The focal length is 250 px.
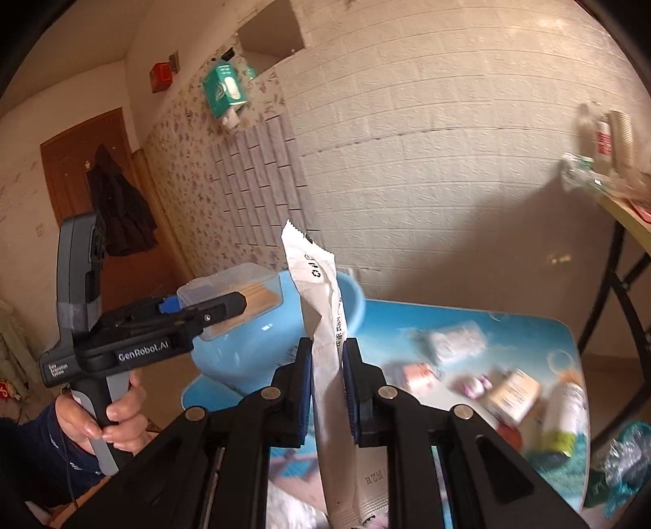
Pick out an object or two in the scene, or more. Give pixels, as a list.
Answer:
- flat white paper spoon packet [322,309]
- brown door [81,171]
- bottle [566,415]

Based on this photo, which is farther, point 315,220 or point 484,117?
point 315,220

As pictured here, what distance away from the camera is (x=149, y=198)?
68.14 inches

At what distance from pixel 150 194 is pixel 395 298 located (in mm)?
2148

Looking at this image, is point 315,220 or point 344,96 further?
point 315,220

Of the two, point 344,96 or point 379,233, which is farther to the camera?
point 379,233

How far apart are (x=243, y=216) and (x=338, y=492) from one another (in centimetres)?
132.5

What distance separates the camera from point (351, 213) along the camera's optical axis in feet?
2.89

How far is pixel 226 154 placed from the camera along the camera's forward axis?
3.482ft

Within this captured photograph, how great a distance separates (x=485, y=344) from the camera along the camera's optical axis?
0.28 metres

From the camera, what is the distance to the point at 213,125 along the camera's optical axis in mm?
1002

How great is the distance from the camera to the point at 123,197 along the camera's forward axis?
4.753 feet

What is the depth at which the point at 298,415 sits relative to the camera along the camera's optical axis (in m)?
0.07

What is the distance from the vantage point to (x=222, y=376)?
24.0cm

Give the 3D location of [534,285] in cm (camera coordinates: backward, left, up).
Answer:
(-59.8, -67.3, -1.8)

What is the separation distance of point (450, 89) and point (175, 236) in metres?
2.28

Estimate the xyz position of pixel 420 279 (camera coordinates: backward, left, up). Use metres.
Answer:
(-0.856, -0.342, 0.000)

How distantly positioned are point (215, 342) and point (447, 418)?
1.205 ft
